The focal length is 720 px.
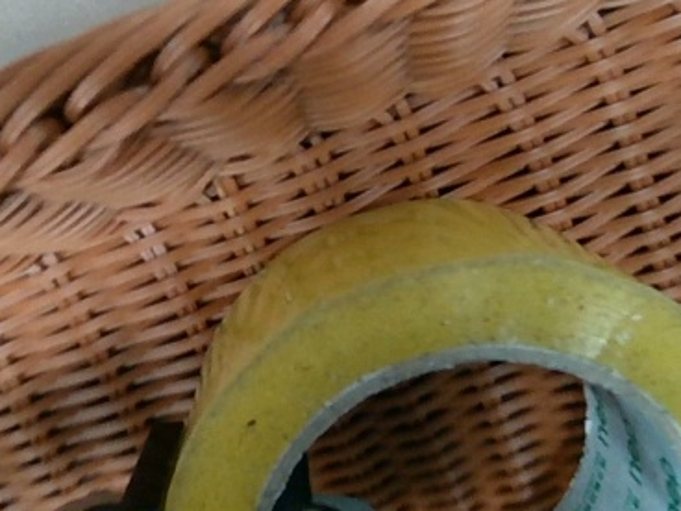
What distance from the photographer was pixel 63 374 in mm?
166

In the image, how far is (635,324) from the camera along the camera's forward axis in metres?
0.114

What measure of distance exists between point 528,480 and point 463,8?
0.132 metres

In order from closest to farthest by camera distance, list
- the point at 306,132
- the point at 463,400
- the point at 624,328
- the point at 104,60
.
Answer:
the point at 104,60, the point at 624,328, the point at 306,132, the point at 463,400

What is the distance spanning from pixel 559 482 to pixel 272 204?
10.6cm

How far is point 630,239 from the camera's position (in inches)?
6.76

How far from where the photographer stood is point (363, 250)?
127 mm

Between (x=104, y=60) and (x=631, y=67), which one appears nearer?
(x=104, y=60)

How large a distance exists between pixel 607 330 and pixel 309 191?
0.069 metres

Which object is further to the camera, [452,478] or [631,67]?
[452,478]

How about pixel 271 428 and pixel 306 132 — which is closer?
pixel 271 428

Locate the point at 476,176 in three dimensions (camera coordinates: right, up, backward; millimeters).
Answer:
(30, 18, -161)

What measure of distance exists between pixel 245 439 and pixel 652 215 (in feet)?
0.359

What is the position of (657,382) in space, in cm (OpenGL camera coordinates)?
(4.9, -1.9, -11.7)

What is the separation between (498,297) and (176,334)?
0.084 m

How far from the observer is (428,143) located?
15.6 cm

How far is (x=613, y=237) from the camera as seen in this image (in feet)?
0.562

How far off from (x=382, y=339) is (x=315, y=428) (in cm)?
1.8

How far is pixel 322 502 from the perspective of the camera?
140mm

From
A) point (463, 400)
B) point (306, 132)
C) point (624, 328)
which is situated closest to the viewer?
point (624, 328)

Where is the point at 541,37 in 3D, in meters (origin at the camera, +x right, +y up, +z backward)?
(0.040, 0.043, -0.144)

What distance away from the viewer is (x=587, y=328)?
113 millimetres

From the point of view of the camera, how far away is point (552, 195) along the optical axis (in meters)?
0.165
